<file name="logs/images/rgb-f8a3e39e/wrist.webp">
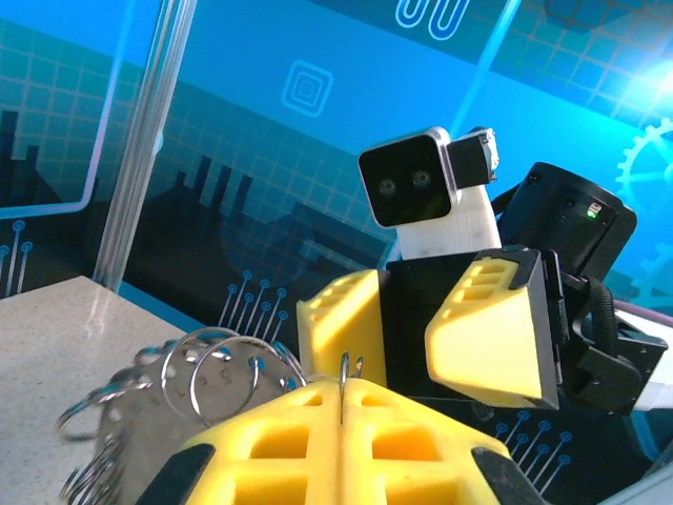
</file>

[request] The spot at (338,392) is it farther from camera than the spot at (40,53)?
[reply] No.
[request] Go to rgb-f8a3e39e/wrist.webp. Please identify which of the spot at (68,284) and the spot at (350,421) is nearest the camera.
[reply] The spot at (350,421) sits closer.
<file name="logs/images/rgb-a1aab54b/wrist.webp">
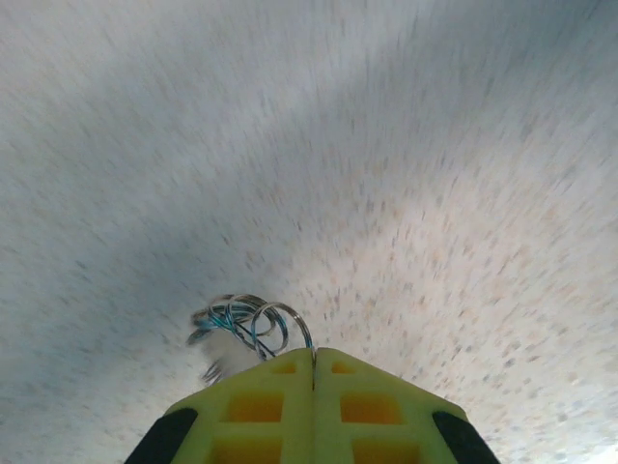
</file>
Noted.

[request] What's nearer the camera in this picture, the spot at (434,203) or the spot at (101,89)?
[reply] The spot at (434,203) is the nearer one.
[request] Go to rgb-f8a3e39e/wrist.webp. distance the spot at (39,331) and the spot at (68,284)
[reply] approx 0.151 metres
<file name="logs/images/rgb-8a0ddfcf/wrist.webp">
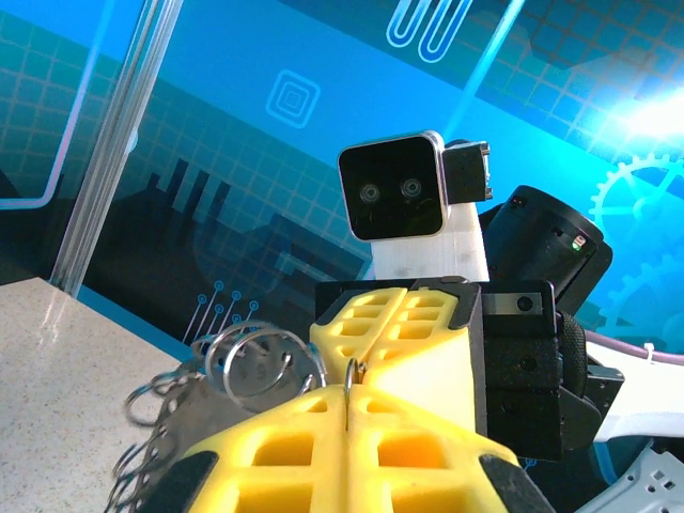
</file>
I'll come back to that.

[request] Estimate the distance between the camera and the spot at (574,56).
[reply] The depth is 0.581 metres.
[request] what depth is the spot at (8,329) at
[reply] 0.590 metres.
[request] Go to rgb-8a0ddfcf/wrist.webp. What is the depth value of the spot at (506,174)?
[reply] It's roughly 0.623 metres from the lens.
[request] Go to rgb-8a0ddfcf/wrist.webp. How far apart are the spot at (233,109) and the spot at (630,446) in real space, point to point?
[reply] Around 0.838 metres.
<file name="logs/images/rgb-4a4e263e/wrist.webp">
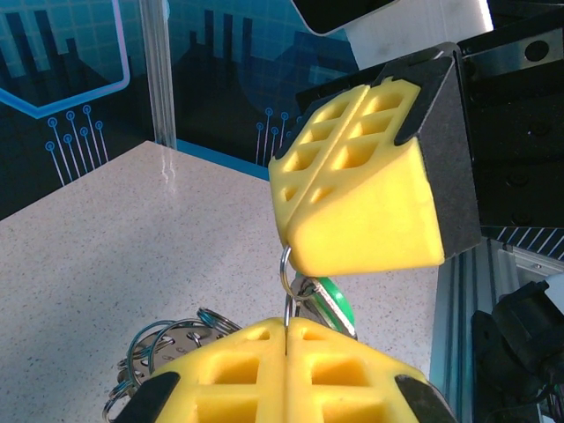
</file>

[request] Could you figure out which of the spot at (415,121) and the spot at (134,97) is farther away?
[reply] I think the spot at (134,97).
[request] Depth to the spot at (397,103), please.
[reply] That's 0.100 metres.
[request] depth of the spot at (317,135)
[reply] Maybe 0.111 metres.
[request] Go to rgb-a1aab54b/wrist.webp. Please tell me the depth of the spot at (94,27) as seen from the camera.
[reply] About 0.295 metres.
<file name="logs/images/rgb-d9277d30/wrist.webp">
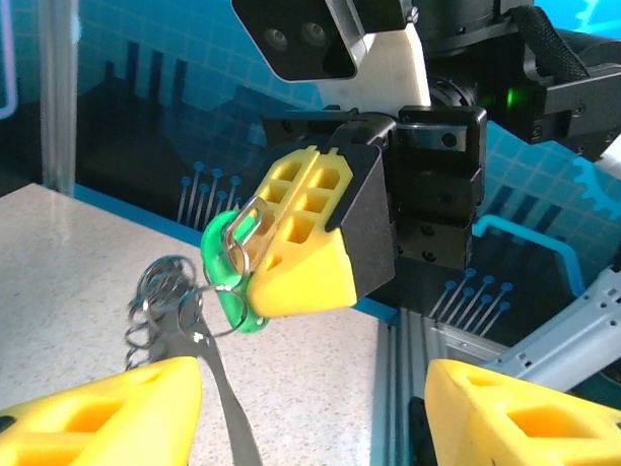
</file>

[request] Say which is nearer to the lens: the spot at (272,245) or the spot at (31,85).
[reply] the spot at (272,245)
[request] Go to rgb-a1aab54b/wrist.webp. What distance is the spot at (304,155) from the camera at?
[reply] The camera is 0.242 metres from the spot at (304,155).
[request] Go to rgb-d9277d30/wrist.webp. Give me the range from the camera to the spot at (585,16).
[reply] I'd estimate 0.517 metres.
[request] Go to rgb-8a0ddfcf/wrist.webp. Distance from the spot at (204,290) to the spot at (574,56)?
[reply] Roughly 0.691 metres.
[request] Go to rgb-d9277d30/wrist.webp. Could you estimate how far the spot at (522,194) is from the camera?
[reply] About 0.636 metres from the camera.
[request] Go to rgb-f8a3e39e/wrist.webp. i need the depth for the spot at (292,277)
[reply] 0.739 metres.
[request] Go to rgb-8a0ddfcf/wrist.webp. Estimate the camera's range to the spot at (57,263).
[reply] The camera is 0.755 metres from the spot at (57,263).
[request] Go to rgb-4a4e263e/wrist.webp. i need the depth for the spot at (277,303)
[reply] 0.503 metres.
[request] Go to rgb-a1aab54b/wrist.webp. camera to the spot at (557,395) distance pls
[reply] That's 0.192 metres.
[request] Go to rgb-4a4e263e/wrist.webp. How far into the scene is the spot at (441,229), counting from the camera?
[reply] Around 0.087 metres.
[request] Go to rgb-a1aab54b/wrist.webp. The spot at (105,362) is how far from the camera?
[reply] 0.245 metres.
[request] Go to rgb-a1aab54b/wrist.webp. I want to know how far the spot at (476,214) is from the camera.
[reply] It's roughly 0.215 metres from the lens.
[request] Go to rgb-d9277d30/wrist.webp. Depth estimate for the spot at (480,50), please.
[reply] I'd say 0.227 metres.
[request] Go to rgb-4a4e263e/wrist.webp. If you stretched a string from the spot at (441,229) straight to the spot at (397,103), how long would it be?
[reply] They're about 0.039 metres apart.
